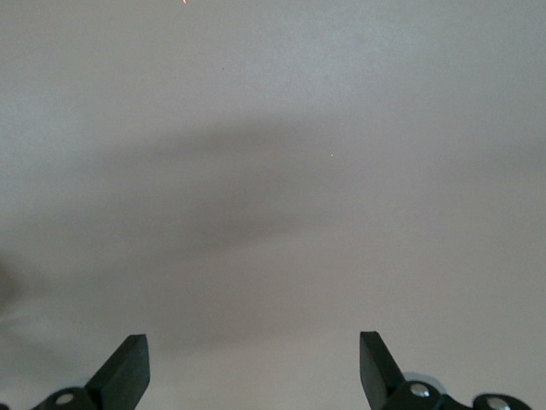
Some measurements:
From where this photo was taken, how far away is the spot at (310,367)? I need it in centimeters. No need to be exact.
50

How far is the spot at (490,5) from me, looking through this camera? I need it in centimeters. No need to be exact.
37

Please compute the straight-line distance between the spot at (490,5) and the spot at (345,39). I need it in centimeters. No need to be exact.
15

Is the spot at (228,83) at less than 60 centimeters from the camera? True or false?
True

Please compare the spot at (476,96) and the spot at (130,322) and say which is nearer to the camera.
spot at (476,96)

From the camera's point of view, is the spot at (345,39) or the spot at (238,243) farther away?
spot at (238,243)

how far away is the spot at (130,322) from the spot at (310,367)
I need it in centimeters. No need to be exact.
26

